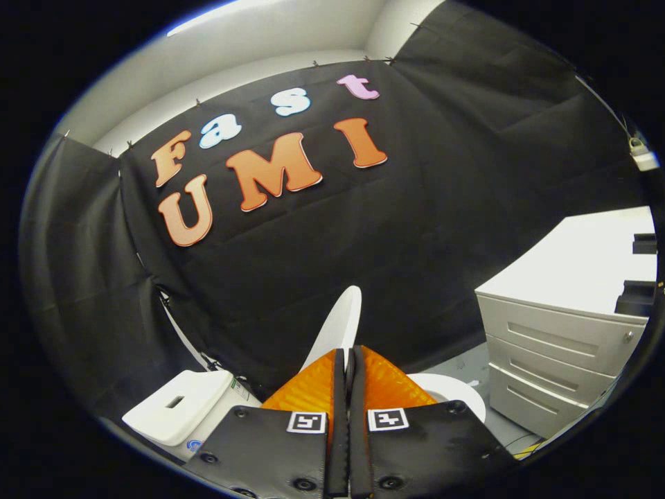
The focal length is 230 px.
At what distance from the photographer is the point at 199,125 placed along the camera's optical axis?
3.151ft

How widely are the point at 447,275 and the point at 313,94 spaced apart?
1.308 metres

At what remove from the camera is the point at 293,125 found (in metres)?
0.947

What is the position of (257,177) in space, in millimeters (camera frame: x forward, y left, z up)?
(942, 342, 371)

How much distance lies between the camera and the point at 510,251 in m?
1.007

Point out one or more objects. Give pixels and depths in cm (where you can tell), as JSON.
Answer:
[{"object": "small square black-and-white marker", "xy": [305, 422]}, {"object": "white toilet lid", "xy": [339, 324]}, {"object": "white toilet tank", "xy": [178, 405]}, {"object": "pale grey drawer cabinet", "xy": [548, 346]}, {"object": "white ceiling", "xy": [244, 41]}, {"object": "grey floor", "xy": [465, 364], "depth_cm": 95.3}]

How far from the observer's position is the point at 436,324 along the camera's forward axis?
3.368ft

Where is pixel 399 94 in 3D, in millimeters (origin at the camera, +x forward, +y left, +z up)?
(973, -360, 1035)

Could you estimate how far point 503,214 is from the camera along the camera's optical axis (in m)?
0.990

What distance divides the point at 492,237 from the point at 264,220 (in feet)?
3.793

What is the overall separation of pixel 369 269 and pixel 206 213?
0.823m

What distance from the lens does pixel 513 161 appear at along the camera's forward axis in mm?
798

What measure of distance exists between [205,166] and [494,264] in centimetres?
163.0

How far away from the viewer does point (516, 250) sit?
3.284 ft

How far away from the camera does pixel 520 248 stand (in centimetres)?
97.8
